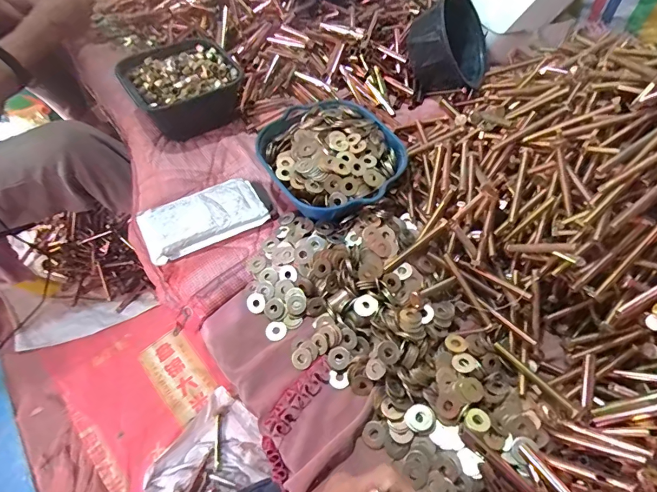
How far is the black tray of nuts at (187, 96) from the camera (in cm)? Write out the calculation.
Endpoints: (134, 103), (237, 64)
Real size ≈ 18.4 cm
Size in pixels = √((237 - 134)² + (103 - 64)²) = 110 px
Focal length ≈ 410 px
Distance from the camera = focal length · real size / size in pixels = 410 · 18.4 / 110 = 68.6 cm
